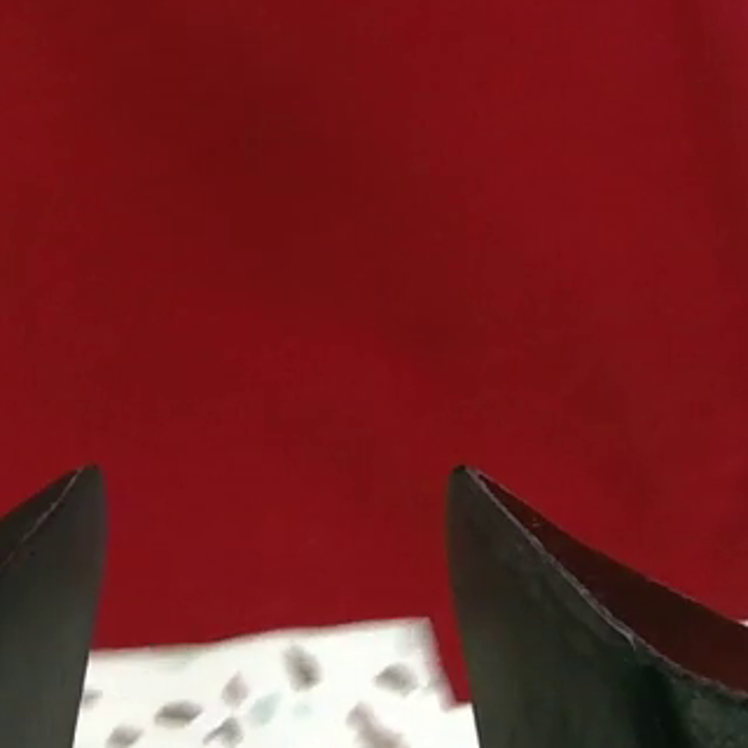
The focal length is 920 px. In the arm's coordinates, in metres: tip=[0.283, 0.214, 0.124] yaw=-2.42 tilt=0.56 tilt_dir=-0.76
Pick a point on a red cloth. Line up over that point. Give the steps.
Red cloth: at (279, 162)
Where the gripper would land: (298, 311)
Error right in the image ≈ -0.006 m
Error up in the image ≈ 0.042 m
Image right, in the arm's axes = (cos(yaw), sin(yaw)) = (cos(-2.42), sin(-2.42)) = (-0.751, -0.661)
Image up, in the arm's axes = (-sin(yaw), cos(yaw)) = (0.661, -0.751)
Move = error right * image right + error up * image up = -0.006 * (-0.751, -0.661) + 0.042 * (0.661, -0.751) = (0.032, -0.028) m
New position = tip + move = (0.283, 0.214) + (0.032, -0.028) = (0.315, 0.186) m
Length of the move = sqrt(0.032^2 + (-0.028)^2) = 0.043 m
Lined up to begin with (within 0.02 m)? 0.043 >= 0.02, so no
